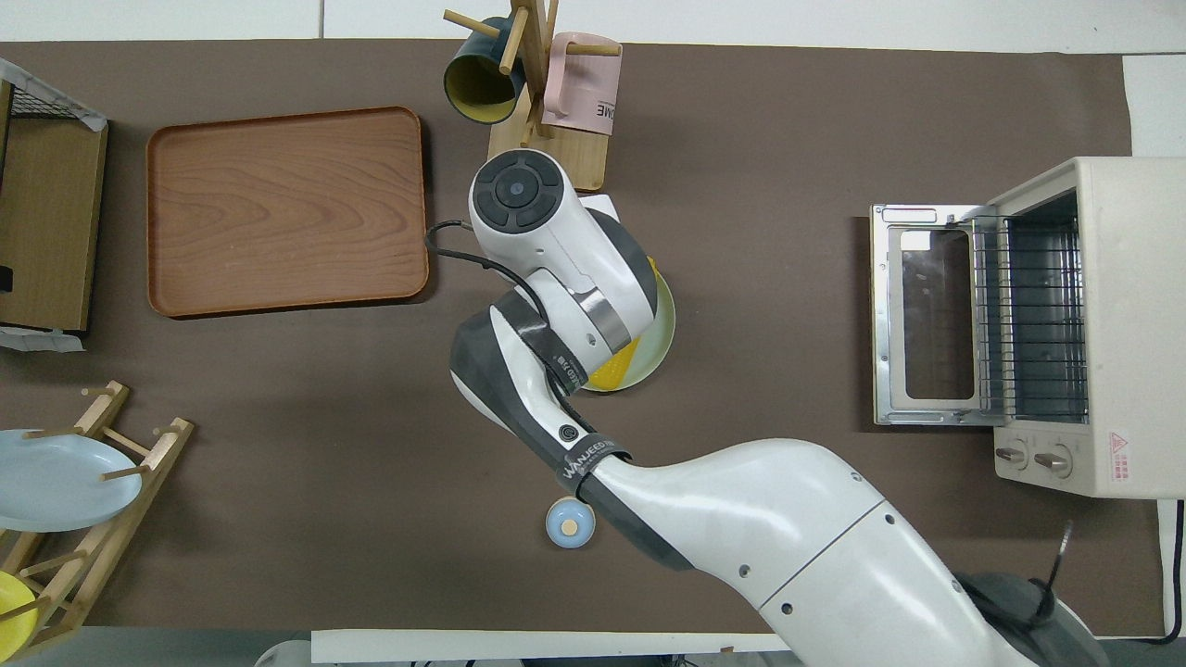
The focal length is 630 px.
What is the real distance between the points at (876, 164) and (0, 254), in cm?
118.9
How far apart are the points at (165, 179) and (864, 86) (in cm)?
97.5
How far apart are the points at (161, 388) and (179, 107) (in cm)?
38.8
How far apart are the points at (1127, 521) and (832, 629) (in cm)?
74.7
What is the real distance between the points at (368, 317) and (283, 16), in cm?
44.3
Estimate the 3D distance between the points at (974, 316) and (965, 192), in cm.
18.5
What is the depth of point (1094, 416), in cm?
64.9
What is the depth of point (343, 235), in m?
0.85
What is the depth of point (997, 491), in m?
0.84
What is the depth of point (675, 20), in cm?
89.0
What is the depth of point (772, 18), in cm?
89.1
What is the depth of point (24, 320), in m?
0.84
